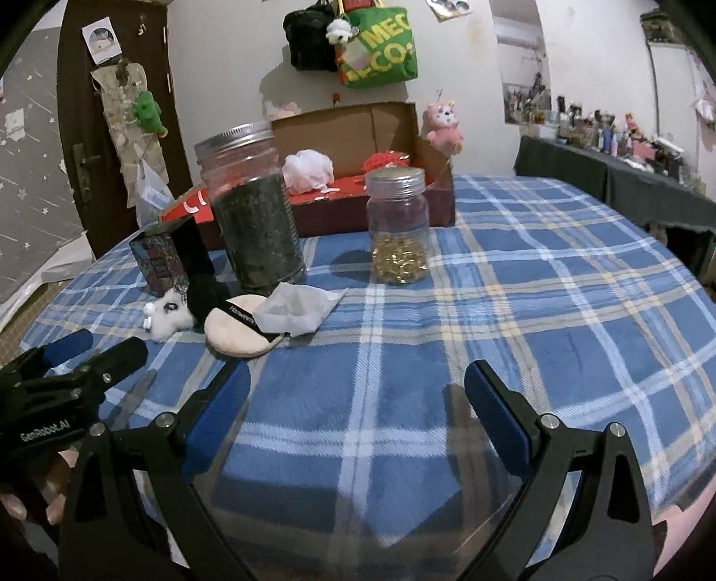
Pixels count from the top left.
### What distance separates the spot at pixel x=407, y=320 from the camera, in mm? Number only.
164

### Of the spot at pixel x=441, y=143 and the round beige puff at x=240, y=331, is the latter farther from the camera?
no

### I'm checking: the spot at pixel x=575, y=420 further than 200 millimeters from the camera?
no

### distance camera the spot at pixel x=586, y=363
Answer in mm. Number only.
108

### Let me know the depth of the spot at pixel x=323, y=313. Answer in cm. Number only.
16.8

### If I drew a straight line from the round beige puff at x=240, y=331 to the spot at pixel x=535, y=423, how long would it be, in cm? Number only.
15.7

